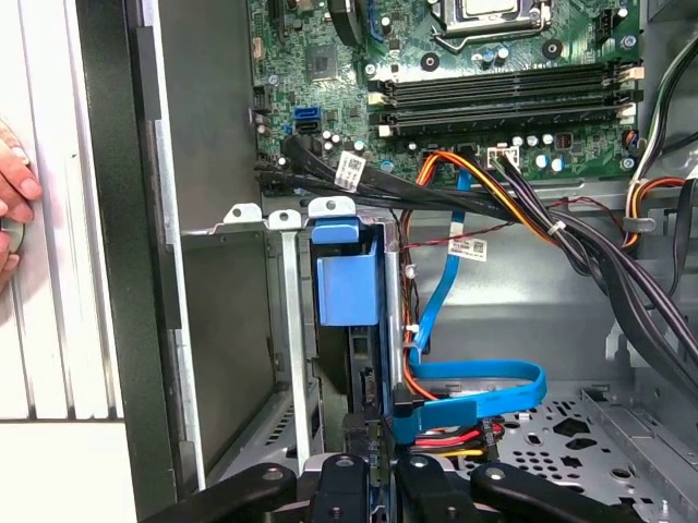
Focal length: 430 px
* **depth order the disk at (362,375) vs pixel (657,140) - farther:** pixel (657,140)
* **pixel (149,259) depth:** 6.1 inches
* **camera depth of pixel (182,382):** 6.5 inches
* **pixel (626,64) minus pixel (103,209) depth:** 3.9 inches
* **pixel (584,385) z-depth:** 12.0 inches
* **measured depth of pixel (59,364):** 14.7 inches
